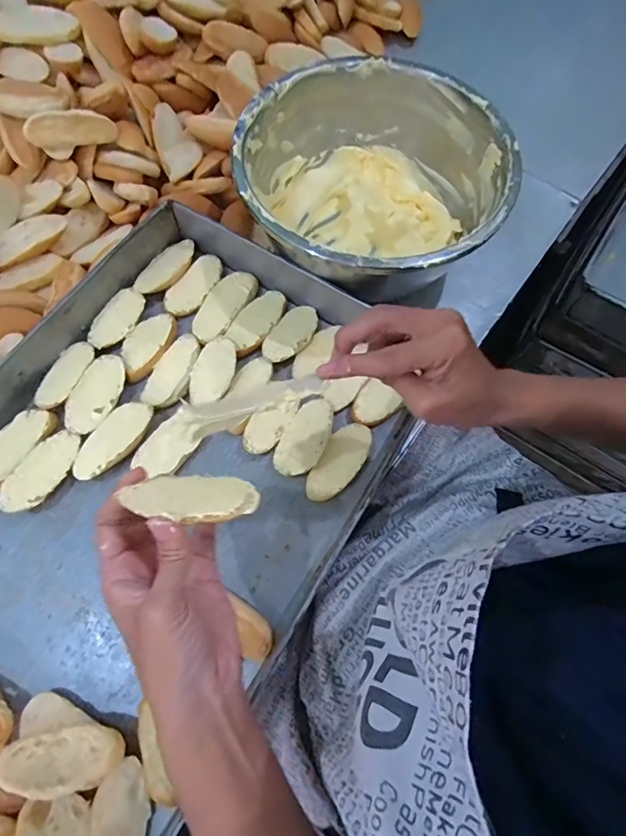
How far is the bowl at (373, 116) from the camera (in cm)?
49.8
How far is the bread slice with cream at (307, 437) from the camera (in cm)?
45.6
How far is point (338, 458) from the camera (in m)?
0.440
